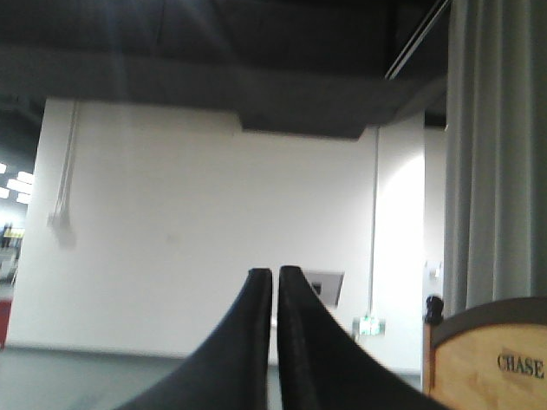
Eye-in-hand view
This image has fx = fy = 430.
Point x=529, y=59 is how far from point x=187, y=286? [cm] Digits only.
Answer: 382.7
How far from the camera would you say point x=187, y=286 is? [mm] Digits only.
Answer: 4457
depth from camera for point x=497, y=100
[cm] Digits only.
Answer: 133.9
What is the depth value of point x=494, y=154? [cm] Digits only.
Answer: 134.5
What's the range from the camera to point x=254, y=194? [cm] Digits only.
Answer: 452.0
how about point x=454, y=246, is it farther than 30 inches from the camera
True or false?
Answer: true
